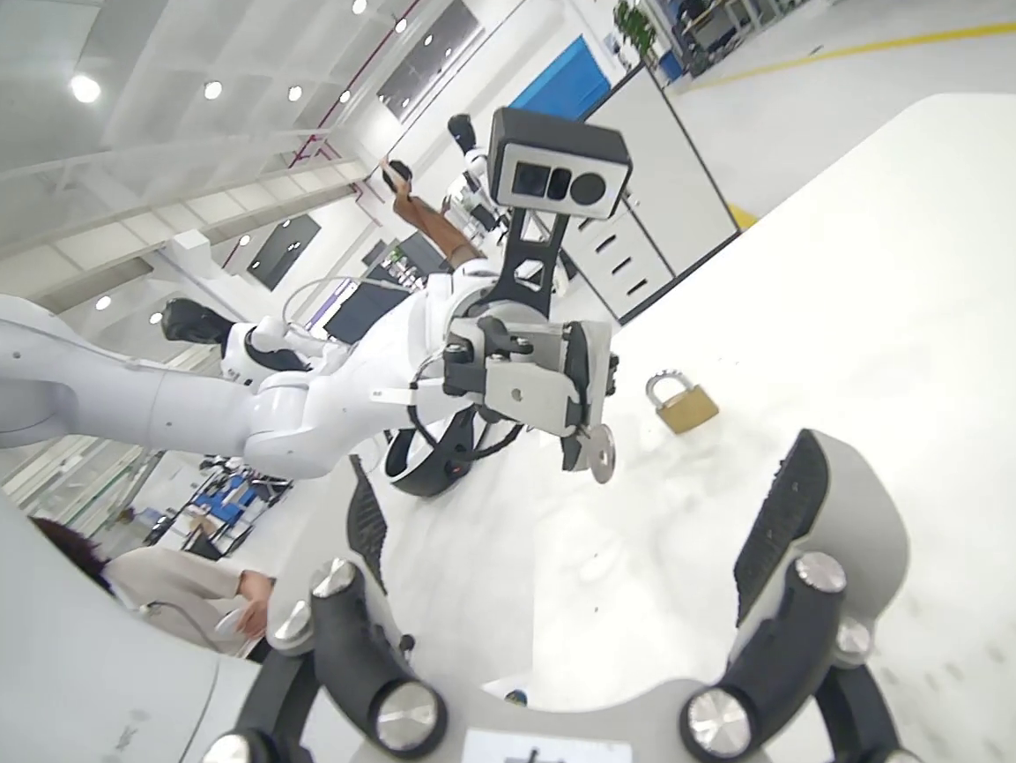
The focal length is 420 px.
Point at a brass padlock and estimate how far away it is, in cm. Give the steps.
Position in the image: (688, 409)
Opposite edges: (660, 416), (696, 385)
Size in the image = sqrt((696 - 660)^2 + (416 - 385)^2) = 48 px
Actual size ≈ 3.8 cm
Depth = focal length * actual size / size in the image = 420 * 3.8 / 48 = 33.2 cm
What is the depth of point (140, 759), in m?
0.253
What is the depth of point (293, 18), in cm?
340.7
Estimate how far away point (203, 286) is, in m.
3.876
